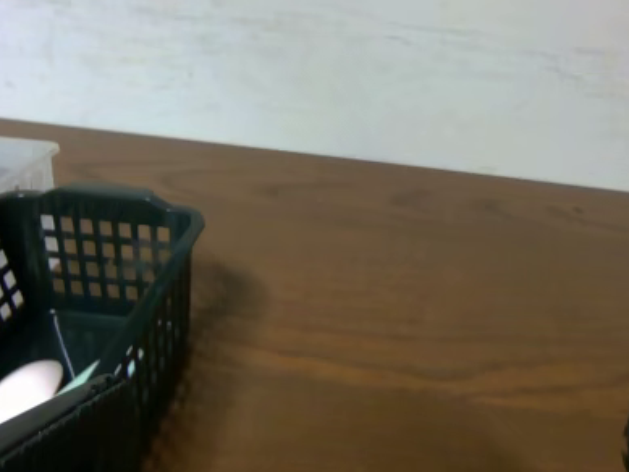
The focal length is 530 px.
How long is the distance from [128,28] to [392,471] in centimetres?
50.8

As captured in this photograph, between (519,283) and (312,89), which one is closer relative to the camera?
(519,283)

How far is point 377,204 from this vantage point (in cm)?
52.7

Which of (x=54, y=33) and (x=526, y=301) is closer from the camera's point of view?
(x=526, y=301)

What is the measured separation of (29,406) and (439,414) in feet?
0.73

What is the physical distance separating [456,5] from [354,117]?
0.514 feet

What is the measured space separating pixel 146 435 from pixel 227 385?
0.05 metres

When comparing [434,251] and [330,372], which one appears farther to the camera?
[434,251]

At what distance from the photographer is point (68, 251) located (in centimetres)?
35.8

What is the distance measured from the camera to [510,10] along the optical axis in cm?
49.4

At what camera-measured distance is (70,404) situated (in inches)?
3.48

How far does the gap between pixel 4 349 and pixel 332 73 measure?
1.269 ft

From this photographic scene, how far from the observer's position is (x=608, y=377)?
0.33 metres

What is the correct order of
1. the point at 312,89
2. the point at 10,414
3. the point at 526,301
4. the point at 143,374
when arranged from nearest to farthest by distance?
the point at 143,374
the point at 10,414
the point at 526,301
the point at 312,89

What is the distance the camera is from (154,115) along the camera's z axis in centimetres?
62.3

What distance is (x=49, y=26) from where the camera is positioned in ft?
1.92

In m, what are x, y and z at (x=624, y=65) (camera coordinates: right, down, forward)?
(0.320, -0.176, 0.503)

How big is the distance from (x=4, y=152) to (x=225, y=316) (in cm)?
18.6

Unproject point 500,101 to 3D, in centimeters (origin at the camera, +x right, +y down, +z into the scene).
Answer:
(20.1, -14.6, 54.6)

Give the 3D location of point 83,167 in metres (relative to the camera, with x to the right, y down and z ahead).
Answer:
(-0.236, -0.071, 0.572)

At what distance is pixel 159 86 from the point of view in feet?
1.98

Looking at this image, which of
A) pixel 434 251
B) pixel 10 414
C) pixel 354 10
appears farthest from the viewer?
pixel 354 10

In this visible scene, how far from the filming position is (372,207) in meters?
0.52
